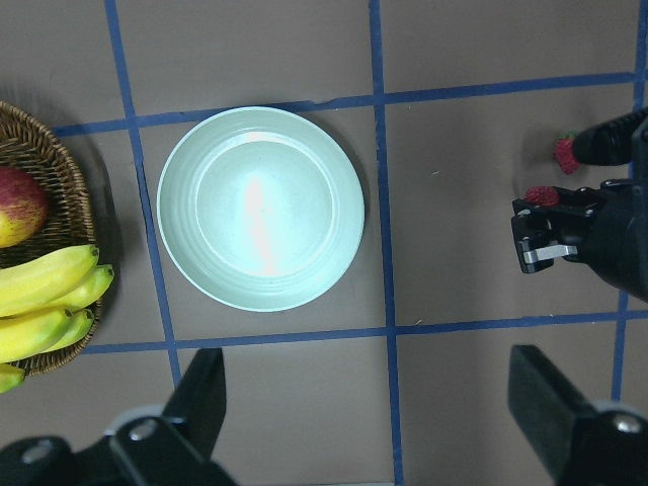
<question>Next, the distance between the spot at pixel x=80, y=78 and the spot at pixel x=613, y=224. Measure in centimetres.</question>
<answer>approx. 46.2 cm</answer>
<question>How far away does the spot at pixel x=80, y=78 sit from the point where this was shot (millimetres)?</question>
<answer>approx. 447 mm</answer>
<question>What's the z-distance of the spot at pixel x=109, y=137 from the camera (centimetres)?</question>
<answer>approx. 46.0 cm</answer>
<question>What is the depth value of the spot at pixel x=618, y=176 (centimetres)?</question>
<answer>approx. 45.3 cm</answer>
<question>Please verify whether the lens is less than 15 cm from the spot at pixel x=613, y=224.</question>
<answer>no</answer>
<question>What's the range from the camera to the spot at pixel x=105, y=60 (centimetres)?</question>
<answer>approx. 44.2 cm</answer>
